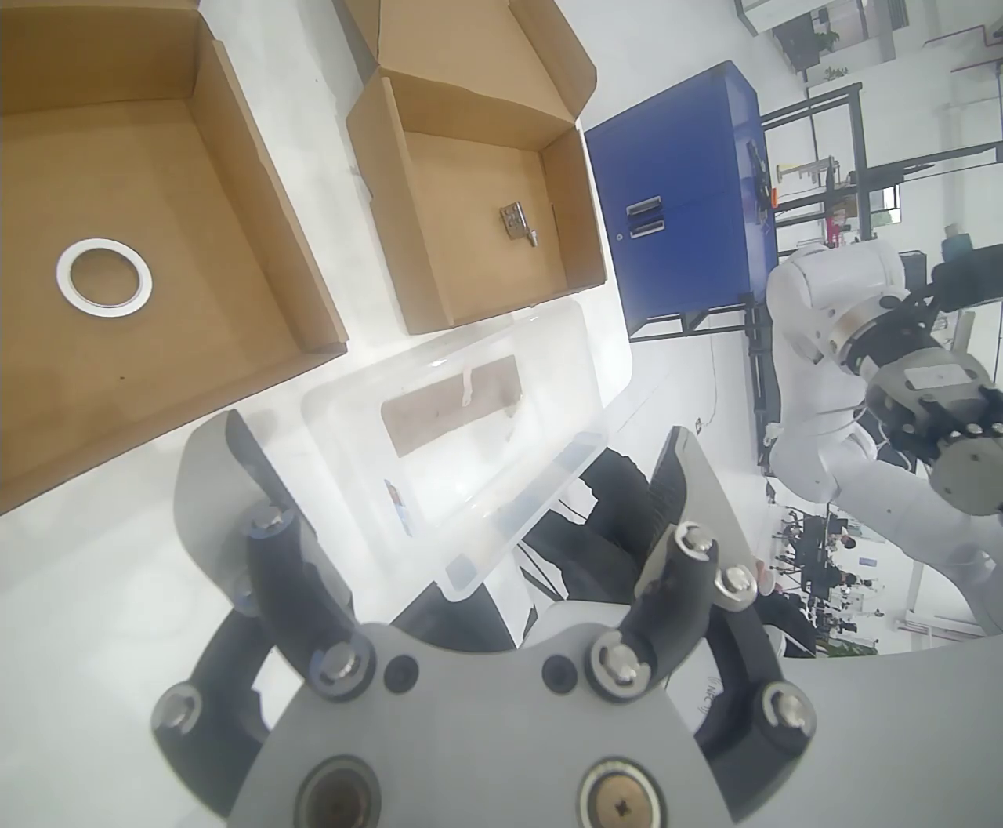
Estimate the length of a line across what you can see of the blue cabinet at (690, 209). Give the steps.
Physical span ≈ 64.3 cm
Edge pixels: (664, 90), (713, 310)
Span in the image = √((713 − 664)² + (310 − 90)²) = 225 px
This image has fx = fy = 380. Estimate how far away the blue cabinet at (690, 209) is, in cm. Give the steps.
Distance = focal length × physical span / span in the image = 380 × 64.3 / 225 = 108.6 cm
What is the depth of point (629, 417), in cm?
236.7
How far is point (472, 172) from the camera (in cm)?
45.2
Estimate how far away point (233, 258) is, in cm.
27.7
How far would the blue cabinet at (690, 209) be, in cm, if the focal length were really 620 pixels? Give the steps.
Distance = focal length × physical span / span in the image = 620 × 64.3 / 225 = 177.2 cm
